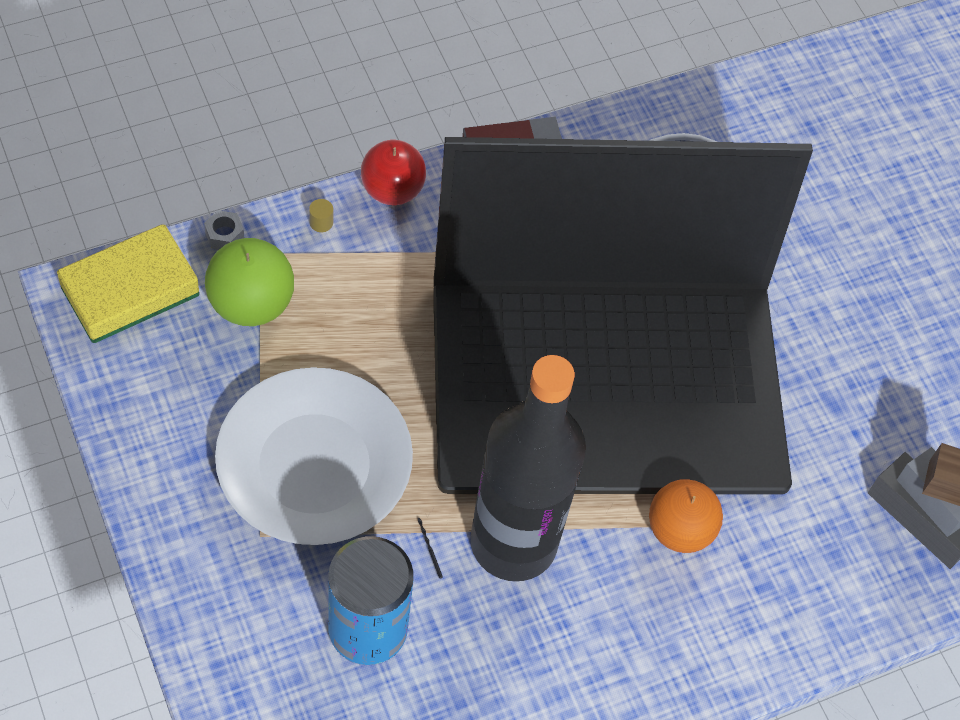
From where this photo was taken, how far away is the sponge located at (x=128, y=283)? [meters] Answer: about 1.6 metres
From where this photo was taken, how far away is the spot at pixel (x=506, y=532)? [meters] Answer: about 1.4 metres
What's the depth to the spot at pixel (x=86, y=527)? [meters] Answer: about 2.2 metres
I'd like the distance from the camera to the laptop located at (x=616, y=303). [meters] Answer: about 1.6 metres
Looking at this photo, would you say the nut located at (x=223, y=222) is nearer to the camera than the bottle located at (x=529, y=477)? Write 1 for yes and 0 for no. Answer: 0
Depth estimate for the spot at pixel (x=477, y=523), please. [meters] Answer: about 1.5 metres
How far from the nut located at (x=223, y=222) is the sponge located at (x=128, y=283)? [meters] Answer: about 0.1 metres
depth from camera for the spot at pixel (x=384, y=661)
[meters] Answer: about 1.4 metres
